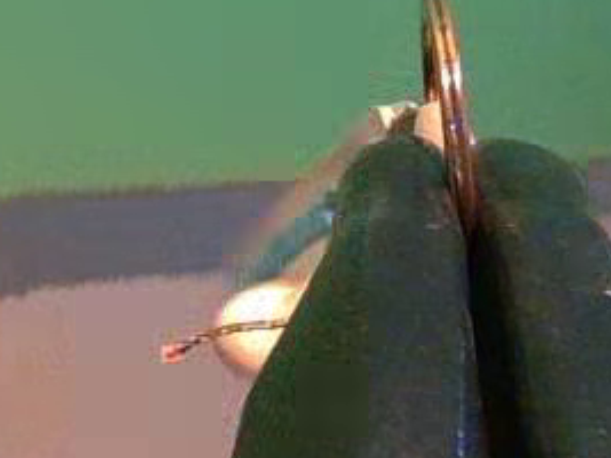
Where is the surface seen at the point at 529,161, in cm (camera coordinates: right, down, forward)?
(2.1, -0.6, 8.8)

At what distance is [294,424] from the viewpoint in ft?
0.215

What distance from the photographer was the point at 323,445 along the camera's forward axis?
6.3cm

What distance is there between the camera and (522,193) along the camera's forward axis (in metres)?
0.082

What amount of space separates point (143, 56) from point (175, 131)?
1.23 inches

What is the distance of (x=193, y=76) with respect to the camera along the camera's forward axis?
29.2 cm

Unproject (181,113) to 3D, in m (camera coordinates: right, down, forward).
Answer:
(-0.039, -0.037, 0.300)

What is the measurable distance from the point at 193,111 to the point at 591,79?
0.523 feet

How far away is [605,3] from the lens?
1.087 feet

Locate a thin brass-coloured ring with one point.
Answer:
[438,79]

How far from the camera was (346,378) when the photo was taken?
2.57 inches

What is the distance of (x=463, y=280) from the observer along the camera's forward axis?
0.249ft

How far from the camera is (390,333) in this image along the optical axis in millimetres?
67
